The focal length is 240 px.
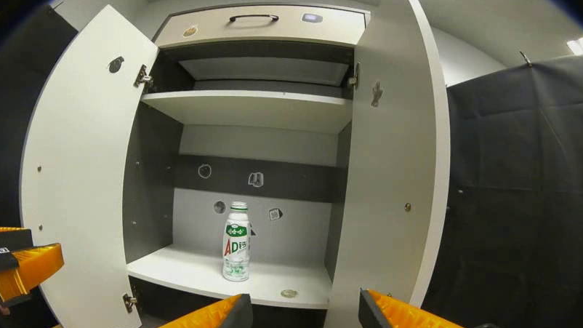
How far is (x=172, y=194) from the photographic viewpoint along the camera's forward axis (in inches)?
26.48

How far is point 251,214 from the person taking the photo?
0.686 meters

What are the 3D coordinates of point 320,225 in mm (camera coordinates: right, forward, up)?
(88, 686, -214)

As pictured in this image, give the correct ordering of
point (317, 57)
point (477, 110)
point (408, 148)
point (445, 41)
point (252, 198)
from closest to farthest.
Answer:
point (408, 148)
point (317, 57)
point (252, 198)
point (477, 110)
point (445, 41)

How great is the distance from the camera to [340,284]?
13.19 inches

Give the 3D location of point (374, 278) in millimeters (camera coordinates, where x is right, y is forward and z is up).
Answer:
(91, 215, -141)

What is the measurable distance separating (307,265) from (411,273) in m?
0.551

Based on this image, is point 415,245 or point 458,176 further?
point 458,176

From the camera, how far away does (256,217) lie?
2.247 ft

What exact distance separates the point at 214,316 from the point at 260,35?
53.8 centimetres

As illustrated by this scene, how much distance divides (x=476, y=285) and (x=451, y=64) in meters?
1.574

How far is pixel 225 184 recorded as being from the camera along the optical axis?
2.275ft

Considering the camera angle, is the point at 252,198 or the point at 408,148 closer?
the point at 408,148

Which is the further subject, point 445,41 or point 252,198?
point 445,41

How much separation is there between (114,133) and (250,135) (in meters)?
0.417

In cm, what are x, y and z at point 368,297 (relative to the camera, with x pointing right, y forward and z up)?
(4.7, 11.6, -9.3)

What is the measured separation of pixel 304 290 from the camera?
0.449 m

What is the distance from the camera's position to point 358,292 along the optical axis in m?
0.249

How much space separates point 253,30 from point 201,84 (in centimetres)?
34.9

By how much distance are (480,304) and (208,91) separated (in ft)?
4.136

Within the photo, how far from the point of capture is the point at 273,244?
2.219 ft

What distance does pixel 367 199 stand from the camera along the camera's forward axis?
0.292 metres

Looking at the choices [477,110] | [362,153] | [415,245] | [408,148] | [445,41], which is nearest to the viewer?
[415,245]
